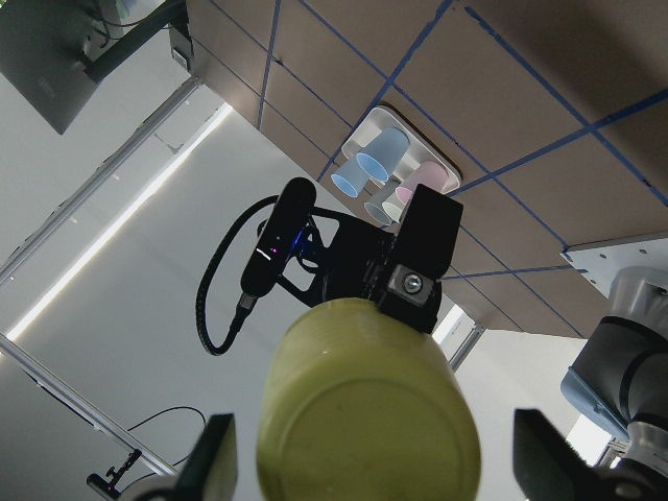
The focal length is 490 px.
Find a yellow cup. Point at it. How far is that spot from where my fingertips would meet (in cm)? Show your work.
Where the fingertips would meet: pixel (371, 425), depth ≈ 16.0 cm
Yellow cup: pixel (367, 422), depth ≈ 13.5 cm
Forward = object depth - fingertip depth = 13.5 - 16.0 = -2.5 cm
Right of the fingertips ≈ -0.3 cm
Down from the fingertips ≈ -1.0 cm
Straight-line distance = √(forward² + right² + down²) = √((-2.5)² + (-0.3)² + (-1.0)²) = 2.7 cm
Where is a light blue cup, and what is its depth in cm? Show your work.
Position in the image: (379, 157)
Edges: (366, 172), (404, 135)
Size in the image = √((404 - 366)² + (172 - 135)²) = 53 px
Physical size ≈ 10.2 cm
Depth = focal length · physical size / size in the image = 490 · 10.2 / 53 = 94.3 cm
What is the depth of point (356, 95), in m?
0.931
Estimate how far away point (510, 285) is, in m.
1.171
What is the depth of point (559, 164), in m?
0.705
